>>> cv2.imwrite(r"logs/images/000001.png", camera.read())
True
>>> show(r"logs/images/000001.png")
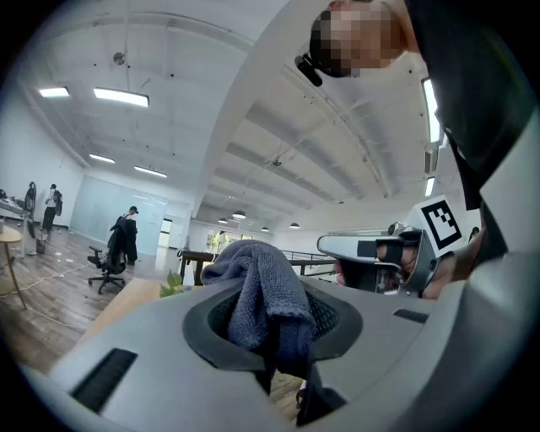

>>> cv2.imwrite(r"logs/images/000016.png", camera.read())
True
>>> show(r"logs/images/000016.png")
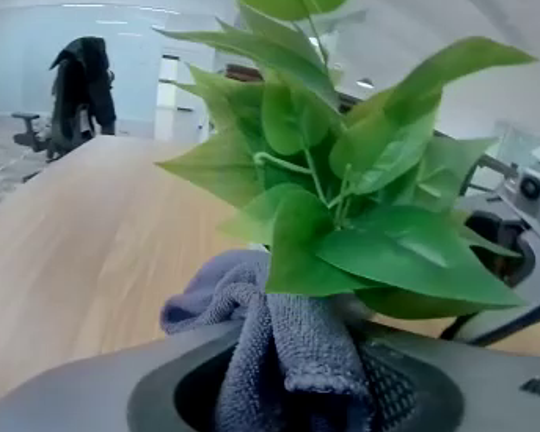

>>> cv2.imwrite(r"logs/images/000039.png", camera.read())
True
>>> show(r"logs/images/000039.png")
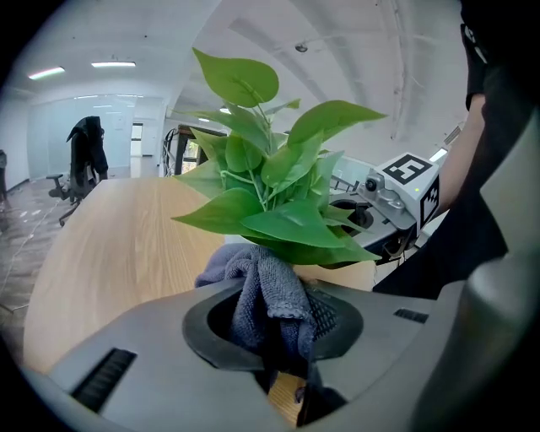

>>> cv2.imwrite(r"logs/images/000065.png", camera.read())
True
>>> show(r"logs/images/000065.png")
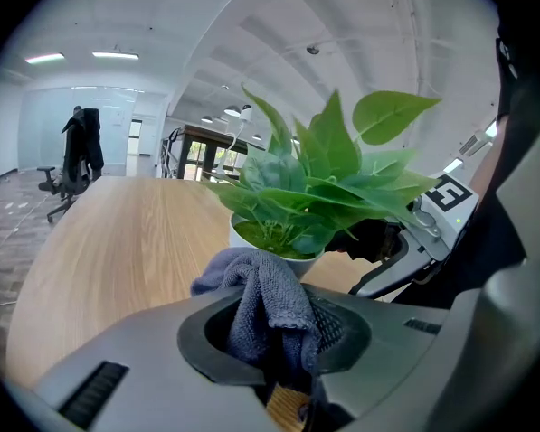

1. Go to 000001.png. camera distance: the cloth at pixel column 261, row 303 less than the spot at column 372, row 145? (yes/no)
Yes.
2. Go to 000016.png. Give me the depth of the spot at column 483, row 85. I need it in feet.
12.0
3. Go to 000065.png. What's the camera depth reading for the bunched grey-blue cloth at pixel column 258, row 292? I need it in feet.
0.3
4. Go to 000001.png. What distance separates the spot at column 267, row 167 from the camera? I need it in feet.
13.2
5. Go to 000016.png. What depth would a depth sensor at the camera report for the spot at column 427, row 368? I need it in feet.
0.2
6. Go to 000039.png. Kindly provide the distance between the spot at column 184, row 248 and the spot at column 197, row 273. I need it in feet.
0.2
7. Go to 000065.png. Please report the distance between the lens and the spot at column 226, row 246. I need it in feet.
0.8
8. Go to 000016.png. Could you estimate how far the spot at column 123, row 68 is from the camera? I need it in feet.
12.2
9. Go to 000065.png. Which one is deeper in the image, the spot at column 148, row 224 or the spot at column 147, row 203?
spot at column 147, row 203
